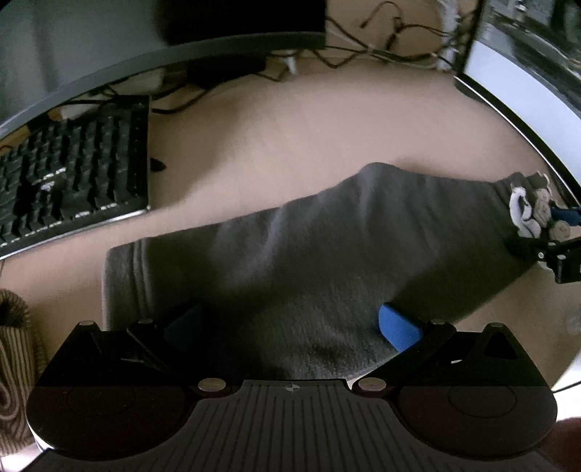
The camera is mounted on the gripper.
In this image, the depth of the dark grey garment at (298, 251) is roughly 17.4cm.
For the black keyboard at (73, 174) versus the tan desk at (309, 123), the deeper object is the tan desk.
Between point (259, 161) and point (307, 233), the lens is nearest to point (307, 233).
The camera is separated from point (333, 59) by 38.9cm.
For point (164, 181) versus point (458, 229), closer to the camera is point (458, 229).
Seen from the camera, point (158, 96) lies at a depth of 31.1cm.
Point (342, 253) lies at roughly 17.6cm from the camera.
